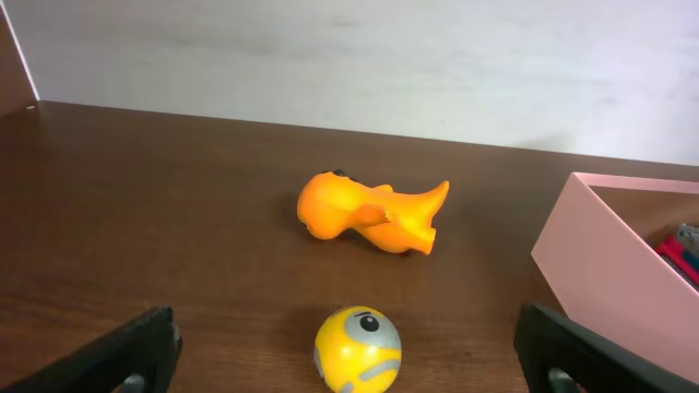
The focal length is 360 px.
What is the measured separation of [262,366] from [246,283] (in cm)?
8.2

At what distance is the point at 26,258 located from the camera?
0.314 m

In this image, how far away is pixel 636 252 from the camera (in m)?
0.239

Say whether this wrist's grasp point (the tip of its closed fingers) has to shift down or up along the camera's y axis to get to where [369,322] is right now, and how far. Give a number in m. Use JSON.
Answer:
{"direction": "down", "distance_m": 0.048}

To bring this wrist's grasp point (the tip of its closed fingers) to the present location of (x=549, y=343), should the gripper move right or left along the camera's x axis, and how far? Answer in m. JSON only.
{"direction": "right", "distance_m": 0.046}

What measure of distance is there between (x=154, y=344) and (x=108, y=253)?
0.303 metres

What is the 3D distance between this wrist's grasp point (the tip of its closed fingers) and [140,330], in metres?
0.049

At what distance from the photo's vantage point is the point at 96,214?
0.372 metres

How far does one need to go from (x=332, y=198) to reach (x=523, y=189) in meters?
0.310

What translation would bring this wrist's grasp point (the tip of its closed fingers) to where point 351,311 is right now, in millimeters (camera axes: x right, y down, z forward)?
(1, 44, 145)

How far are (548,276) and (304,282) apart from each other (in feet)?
0.781

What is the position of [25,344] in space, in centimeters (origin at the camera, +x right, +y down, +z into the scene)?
(-23.0, 10.4, 24.8)

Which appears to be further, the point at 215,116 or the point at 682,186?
the point at 215,116

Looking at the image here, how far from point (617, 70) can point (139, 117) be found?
0.775m

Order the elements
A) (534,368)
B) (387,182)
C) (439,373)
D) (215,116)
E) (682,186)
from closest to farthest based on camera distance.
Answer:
(534,368) < (439,373) < (682,186) < (387,182) < (215,116)

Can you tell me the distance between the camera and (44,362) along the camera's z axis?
0.238 meters

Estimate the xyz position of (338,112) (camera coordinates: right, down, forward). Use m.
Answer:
(-0.023, -0.144, 0.606)

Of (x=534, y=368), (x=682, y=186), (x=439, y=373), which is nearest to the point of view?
(x=534, y=368)

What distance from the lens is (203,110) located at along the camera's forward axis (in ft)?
2.012

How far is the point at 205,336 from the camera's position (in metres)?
0.265

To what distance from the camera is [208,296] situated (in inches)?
11.67

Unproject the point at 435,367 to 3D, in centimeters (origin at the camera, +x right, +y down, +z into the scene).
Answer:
(6.2, 12.5, 26.0)

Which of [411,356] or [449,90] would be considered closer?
[411,356]

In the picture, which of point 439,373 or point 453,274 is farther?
point 453,274

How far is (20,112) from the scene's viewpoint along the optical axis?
563 millimetres

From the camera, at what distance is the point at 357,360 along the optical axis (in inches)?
8.48

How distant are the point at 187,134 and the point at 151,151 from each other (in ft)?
0.222
